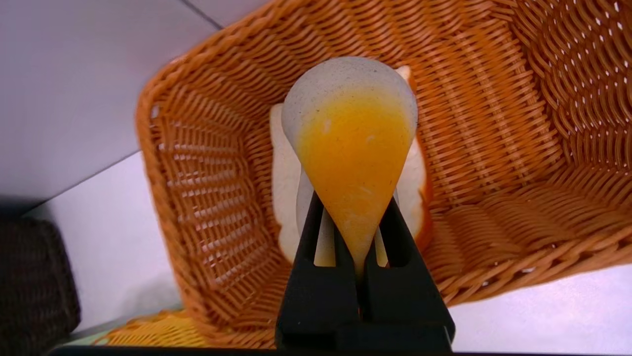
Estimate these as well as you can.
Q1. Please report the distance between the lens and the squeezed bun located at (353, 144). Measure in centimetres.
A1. about 8.4 centimetres

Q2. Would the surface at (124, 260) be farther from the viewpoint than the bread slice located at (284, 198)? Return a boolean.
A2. true

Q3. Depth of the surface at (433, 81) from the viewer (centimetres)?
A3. about 23.6 centimetres

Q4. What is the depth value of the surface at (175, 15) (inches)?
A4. about 7.2 inches

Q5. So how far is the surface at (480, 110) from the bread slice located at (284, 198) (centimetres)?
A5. about 15.0 centimetres

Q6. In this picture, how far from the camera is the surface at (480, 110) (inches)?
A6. about 8.8 inches

